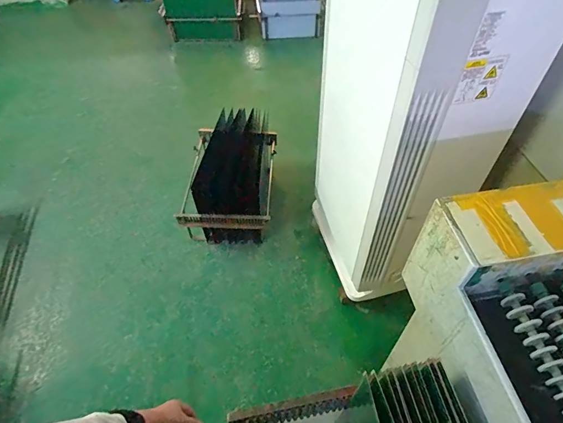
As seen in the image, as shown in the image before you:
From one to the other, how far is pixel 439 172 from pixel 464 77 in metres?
0.314

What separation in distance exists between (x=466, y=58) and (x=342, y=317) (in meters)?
1.190

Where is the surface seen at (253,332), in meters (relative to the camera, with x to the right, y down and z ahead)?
(-0.119, 0.525, 1.622)

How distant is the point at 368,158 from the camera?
1669mm

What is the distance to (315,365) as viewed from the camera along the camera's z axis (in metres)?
1.499

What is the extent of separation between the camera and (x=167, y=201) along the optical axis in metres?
2.149

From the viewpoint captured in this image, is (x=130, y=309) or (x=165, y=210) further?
(x=165, y=210)

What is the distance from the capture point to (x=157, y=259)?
188.3 centimetres

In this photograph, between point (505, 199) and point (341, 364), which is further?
point (341, 364)

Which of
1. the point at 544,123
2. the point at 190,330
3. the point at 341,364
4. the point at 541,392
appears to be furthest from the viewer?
the point at 190,330

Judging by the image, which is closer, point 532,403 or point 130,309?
point 532,403

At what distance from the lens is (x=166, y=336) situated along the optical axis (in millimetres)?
1622

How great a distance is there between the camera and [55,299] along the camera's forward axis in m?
1.772

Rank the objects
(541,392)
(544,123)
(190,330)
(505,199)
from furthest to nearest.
1. (190,330)
2. (544,123)
3. (505,199)
4. (541,392)

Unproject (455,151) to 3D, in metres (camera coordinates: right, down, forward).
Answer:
(0.479, -0.166, 0.979)

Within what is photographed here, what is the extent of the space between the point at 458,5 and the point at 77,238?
1.984 meters

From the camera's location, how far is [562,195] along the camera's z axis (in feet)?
2.047

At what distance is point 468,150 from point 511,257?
20.83 inches

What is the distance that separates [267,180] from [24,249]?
1249 millimetres

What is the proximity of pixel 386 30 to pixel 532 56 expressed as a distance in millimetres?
770

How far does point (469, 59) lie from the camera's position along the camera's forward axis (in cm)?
75.4

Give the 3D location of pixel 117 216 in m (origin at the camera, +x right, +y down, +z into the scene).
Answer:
(-0.893, 0.026, 2.098)

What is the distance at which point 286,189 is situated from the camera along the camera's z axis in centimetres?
223.2
